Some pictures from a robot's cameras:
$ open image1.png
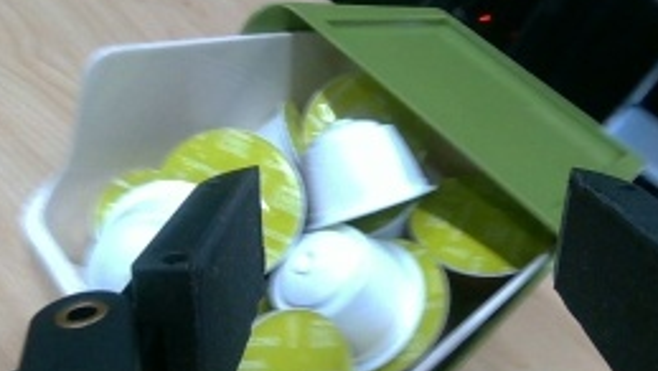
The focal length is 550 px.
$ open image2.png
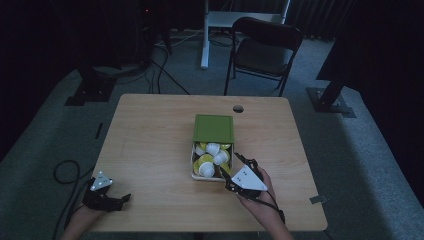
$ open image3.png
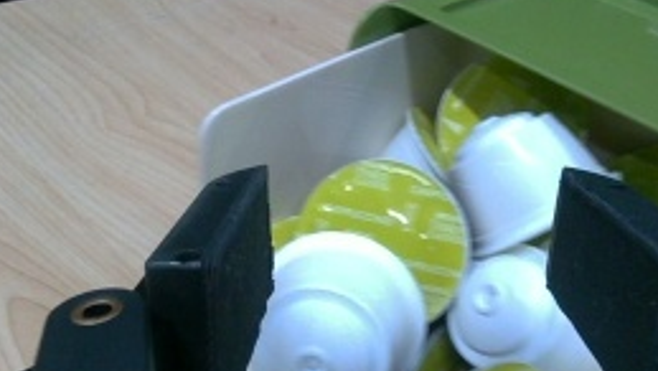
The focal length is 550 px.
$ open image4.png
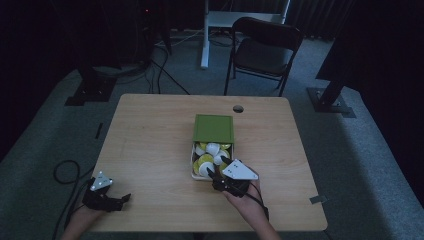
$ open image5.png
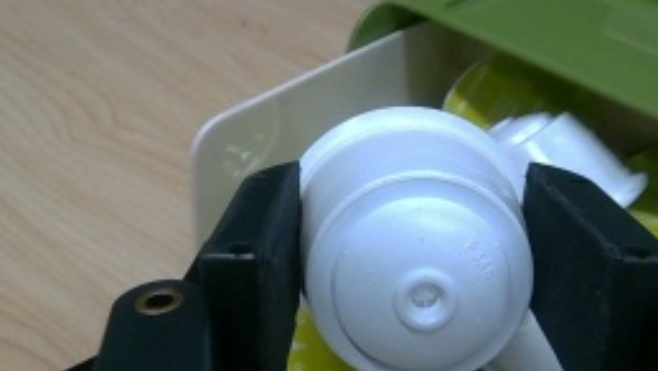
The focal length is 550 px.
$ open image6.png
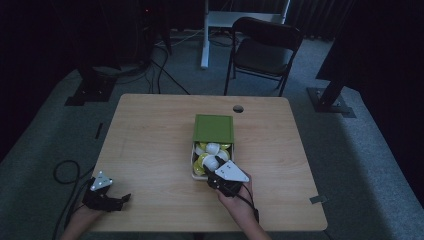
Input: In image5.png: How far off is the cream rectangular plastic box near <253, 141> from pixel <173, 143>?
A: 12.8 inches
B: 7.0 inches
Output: B
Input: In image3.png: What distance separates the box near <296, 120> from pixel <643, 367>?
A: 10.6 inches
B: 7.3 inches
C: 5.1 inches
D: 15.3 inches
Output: C
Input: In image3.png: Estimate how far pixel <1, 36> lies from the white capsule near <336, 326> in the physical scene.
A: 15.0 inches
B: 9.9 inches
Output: A
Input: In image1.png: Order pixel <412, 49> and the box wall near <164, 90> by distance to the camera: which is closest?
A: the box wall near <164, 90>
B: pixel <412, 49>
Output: A
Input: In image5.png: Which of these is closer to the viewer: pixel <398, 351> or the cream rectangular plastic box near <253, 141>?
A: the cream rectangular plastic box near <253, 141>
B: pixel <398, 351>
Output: B
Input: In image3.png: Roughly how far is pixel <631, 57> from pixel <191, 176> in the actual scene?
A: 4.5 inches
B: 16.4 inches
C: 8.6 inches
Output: C
